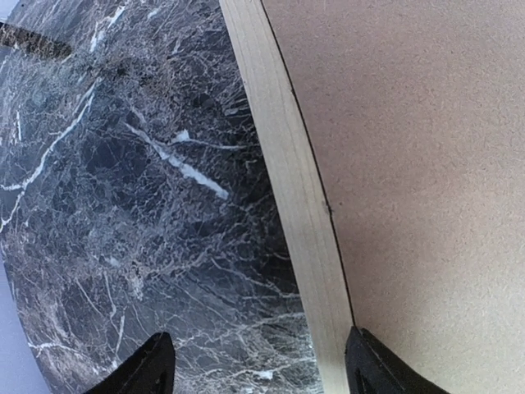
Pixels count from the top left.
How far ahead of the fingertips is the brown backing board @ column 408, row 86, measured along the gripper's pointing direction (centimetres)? Roughly 4.9 cm.
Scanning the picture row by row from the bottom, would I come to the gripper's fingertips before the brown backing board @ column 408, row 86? Yes.
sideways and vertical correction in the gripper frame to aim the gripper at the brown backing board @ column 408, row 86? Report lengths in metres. To line the gripper up with the brown backing board @ column 408, row 86 in its own frame, it should move 0.062 m to the right and 0.089 m up.
